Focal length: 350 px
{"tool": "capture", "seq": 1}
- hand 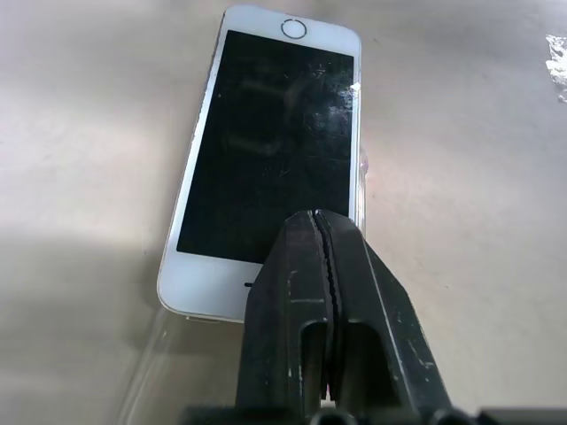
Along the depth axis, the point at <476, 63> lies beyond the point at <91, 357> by 6.7 cm.
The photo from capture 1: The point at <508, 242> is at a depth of 11.9 cm.
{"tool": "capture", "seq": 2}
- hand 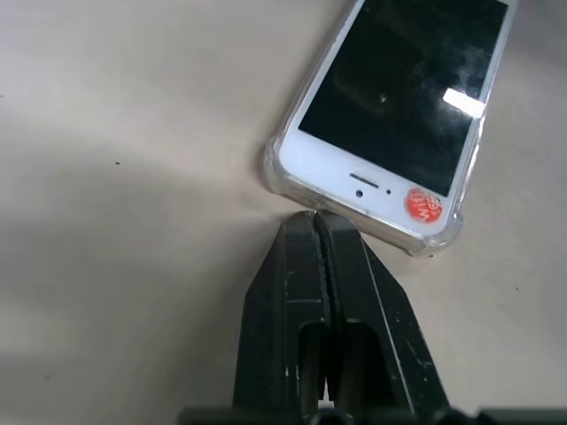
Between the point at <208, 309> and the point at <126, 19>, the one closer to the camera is the point at <208, 309>.
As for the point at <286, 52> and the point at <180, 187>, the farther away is the point at <286, 52>.
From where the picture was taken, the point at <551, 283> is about 10.1 cm away.
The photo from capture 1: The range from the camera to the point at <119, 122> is 11.8 cm.
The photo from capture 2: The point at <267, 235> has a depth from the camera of 9.6 cm.
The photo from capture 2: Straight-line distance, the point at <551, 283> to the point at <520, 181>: 3.3 cm.
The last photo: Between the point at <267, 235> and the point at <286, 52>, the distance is 6.6 cm.
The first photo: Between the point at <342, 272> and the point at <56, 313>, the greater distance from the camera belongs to the point at <56, 313>.
